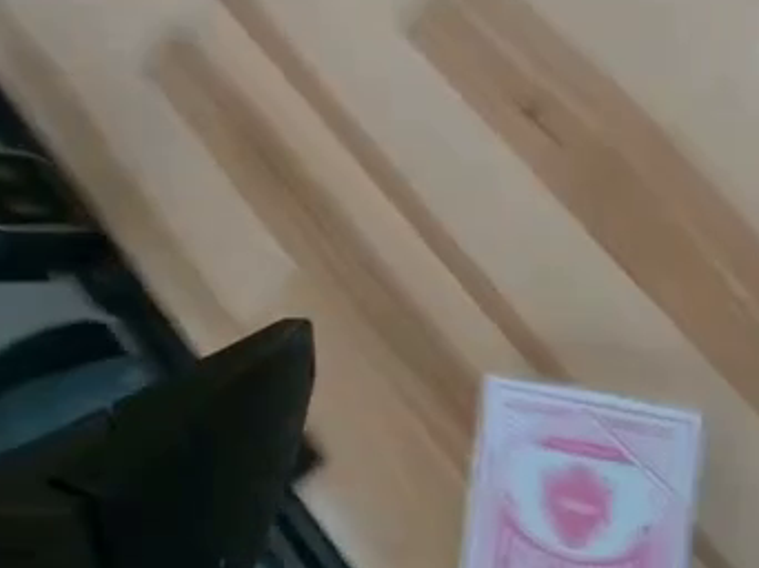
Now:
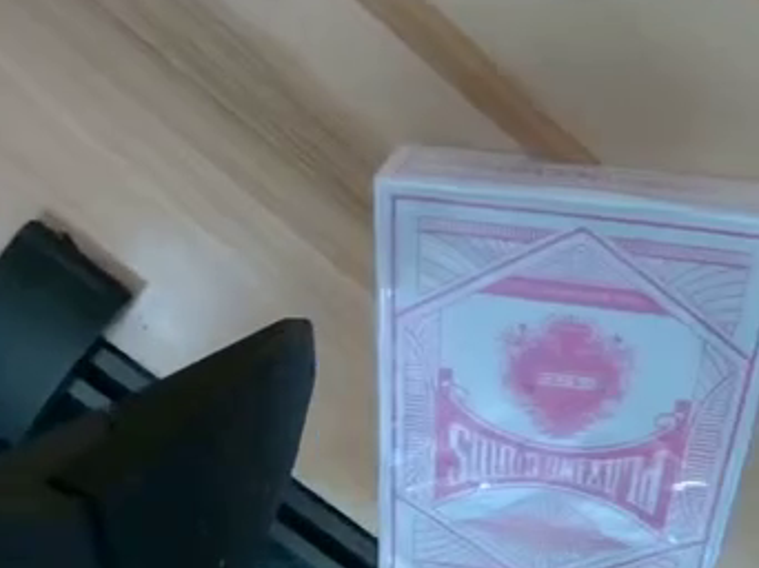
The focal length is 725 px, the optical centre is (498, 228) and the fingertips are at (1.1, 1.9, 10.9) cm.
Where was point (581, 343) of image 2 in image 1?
[586, 481]
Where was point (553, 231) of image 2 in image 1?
[572, 410]
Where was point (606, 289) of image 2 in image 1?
[600, 447]
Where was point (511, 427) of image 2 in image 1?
[543, 537]
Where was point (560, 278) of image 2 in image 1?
[574, 438]
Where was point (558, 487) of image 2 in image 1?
out of view
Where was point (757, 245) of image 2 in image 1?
[677, 425]
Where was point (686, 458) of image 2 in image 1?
out of view
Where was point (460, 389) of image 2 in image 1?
[515, 507]
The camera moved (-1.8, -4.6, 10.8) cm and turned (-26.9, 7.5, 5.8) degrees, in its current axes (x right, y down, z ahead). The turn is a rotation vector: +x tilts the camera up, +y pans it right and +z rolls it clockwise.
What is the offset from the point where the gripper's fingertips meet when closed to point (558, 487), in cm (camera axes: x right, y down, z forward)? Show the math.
Match in image 1: out of view, so can't triangulate
Estimated depth: about 13.0 cm
Right of the camera = (x - centre x) * depth / focal length = (558 - 498) * 13.0 / 725 = 1.1 cm
Down from the camera = (y - centre y) * depth / focal length = (487 - 228) * 13.0 / 725 = 4.6 cm
From the fingertips = (right, down, depth) - fingertips = (1.1, 4.6, 13.0) - (1.1, 1.9, 10.9) = (0.0, 2.7, 2.1) cm
Between the fingers? no
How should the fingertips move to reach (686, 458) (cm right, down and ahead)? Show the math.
Match in image 1: out of view, so can't triangulate
Estimated depth: about 12.2 cm
Right of the camera = (x - centre x) * depth / focal length = (686 - 498) * 12.2 / 725 = 3.2 cm
Down from the camera = (y - centre y) * depth / focal length = (458 - 228) * 12.2 / 725 = 3.9 cm
From the fingertips = (right, down, depth) - fingertips = (3.2, 3.9, 12.2) - (1.1, 1.9, 10.9) = (2.1, 2.0, 1.3) cm
Between the fingers? no
